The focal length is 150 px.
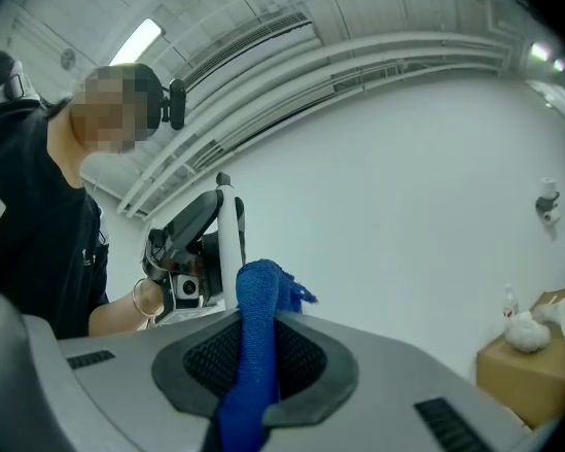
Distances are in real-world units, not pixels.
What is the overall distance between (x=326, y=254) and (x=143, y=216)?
270.6 cm

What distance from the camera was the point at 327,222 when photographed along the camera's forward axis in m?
0.835

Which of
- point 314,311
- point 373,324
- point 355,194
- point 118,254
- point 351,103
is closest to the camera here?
point 373,324

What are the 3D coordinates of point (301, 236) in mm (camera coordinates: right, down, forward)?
(103, 56, 864)

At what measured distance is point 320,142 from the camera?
1.133 metres

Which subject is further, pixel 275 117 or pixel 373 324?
pixel 275 117

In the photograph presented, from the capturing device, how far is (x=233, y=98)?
3.448ft

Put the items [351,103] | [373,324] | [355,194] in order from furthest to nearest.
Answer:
[351,103]
[355,194]
[373,324]

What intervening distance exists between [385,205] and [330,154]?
1.715 ft

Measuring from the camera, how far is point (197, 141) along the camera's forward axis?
1287 mm

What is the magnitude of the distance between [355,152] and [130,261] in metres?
2.953

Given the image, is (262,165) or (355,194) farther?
(262,165)

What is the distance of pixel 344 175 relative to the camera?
924 mm

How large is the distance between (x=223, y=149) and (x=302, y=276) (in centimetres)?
149.6

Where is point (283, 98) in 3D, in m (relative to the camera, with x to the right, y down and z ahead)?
(0.041, -1.157, 1.206)

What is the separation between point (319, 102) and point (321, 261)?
1.407m

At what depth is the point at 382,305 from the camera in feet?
1.843

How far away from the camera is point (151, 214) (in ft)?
6.290

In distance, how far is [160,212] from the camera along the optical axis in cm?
185.7

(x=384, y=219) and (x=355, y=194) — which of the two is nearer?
(x=384, y=219)

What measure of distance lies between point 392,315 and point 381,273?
0.604ft

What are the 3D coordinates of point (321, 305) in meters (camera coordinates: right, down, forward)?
(0.186, 0.358, 0.659)

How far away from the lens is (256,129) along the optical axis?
1417 mm
